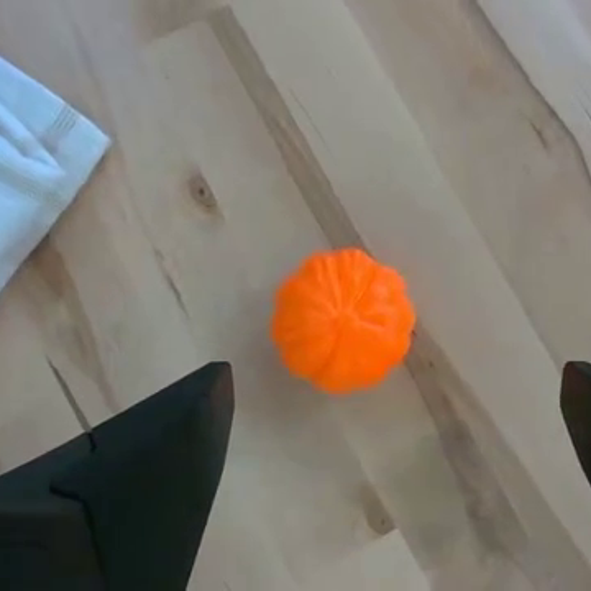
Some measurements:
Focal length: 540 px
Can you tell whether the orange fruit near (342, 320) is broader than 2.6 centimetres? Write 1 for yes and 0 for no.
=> 1
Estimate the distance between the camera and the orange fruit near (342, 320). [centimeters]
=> 17.9 centimetres.
